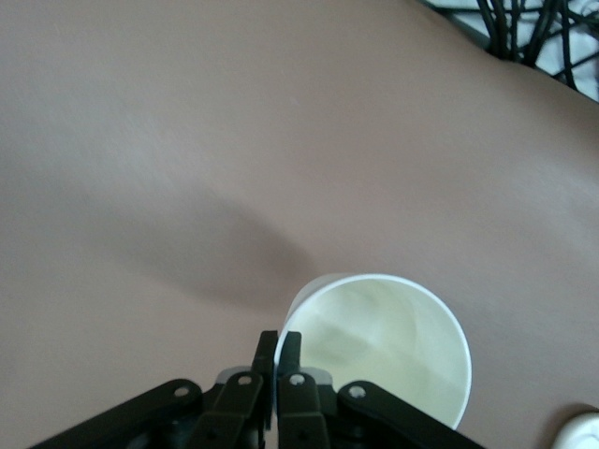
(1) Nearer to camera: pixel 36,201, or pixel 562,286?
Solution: Pixel 36,201.
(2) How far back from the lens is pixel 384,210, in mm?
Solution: 283 mm.
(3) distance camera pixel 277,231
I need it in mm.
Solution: 276 mm.
